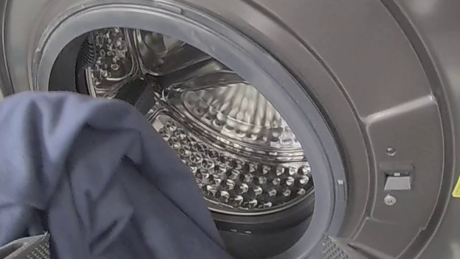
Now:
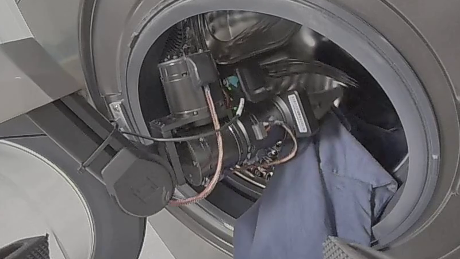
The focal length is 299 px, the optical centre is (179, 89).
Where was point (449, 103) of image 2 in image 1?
[352, 125]
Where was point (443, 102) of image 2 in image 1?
[344, 124]
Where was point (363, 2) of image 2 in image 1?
[248, 17]
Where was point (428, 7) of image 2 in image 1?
[319, 21]
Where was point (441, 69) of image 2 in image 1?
[341, 89]
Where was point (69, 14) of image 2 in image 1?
out of view
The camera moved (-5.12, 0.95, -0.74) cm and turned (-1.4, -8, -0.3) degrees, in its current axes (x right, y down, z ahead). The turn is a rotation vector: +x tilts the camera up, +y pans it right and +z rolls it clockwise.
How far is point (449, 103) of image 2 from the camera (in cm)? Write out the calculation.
In image 1: (352, 125)
Lens distortion: too large to triangulate
Estimated depth ≈ 15.2 cm
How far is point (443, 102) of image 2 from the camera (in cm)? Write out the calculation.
In image 1: (344, 124)
Lens distortion: too large to triangulate
Estimated depth ≈ 15.5 cm
